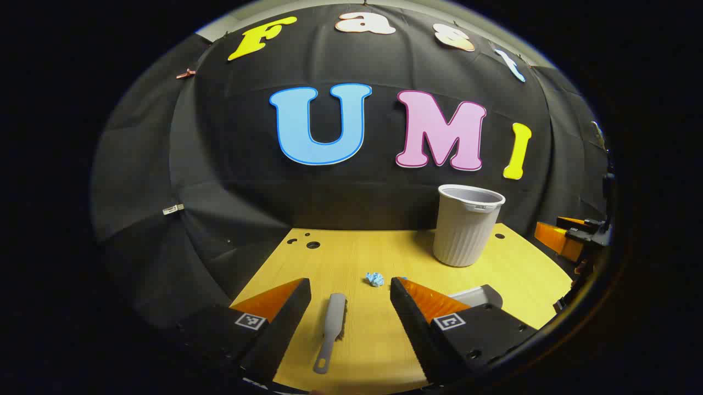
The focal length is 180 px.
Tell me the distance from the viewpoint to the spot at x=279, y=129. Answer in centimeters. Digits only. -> 48.6
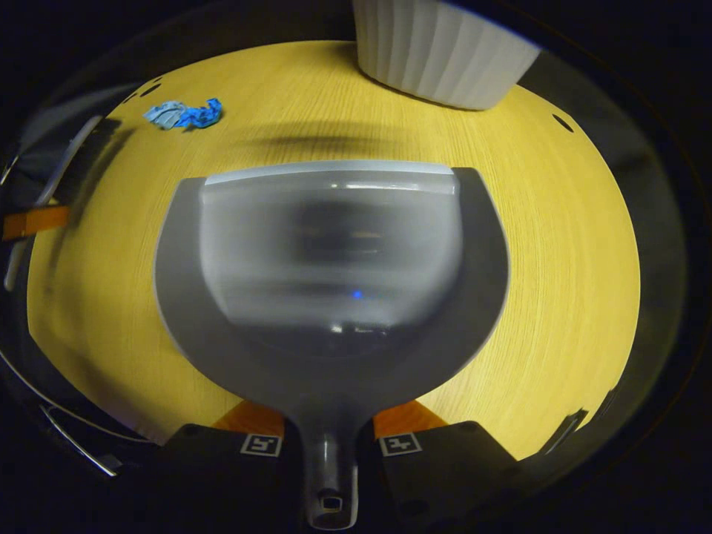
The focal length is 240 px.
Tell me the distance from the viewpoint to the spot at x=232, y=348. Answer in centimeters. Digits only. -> 11.2
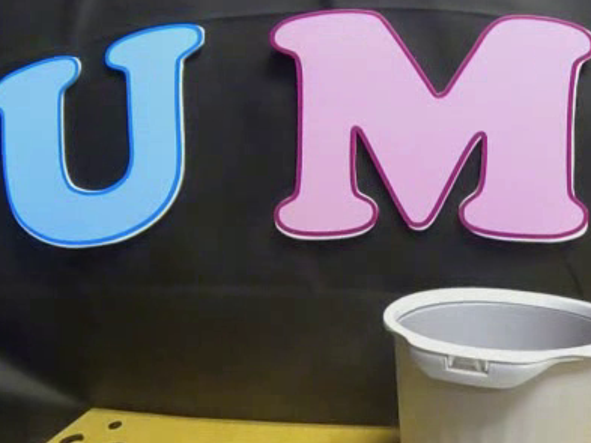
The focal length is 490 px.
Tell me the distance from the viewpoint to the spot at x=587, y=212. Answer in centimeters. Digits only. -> 46.6
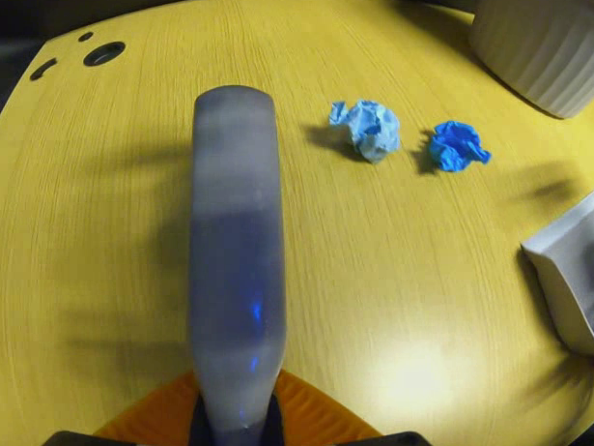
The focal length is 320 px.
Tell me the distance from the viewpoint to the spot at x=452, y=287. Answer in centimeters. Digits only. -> 18.5
